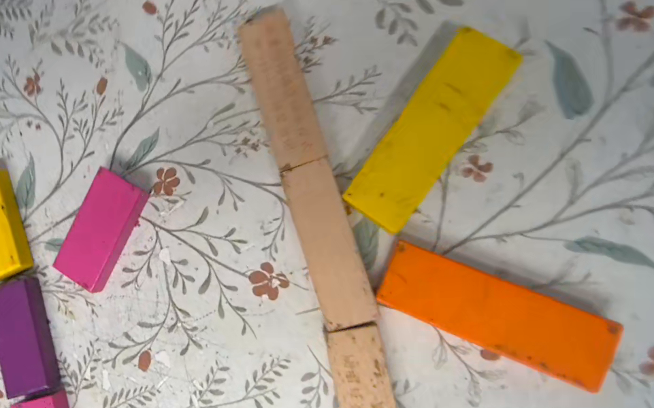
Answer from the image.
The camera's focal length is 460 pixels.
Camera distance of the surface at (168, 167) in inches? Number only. 9.7
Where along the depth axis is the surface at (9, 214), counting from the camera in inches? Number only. 9.1
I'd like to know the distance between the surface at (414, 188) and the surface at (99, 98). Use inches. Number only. 7.0
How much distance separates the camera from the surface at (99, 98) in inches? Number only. 9.8
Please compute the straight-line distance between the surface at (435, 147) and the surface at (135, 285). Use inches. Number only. 6.5
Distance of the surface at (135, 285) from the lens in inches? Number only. 9.4
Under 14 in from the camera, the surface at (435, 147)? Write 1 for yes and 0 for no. 1
